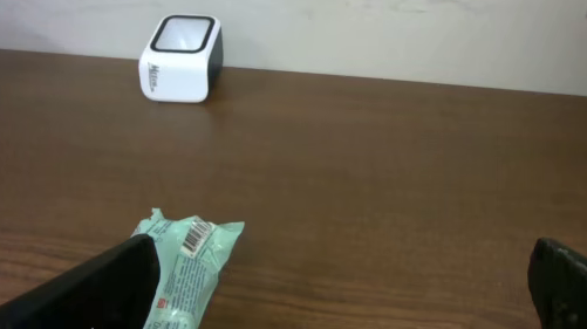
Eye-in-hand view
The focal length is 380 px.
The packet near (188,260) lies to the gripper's left.
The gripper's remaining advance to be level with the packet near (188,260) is 11.6cm.
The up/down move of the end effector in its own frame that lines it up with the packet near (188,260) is 12.0cm down.
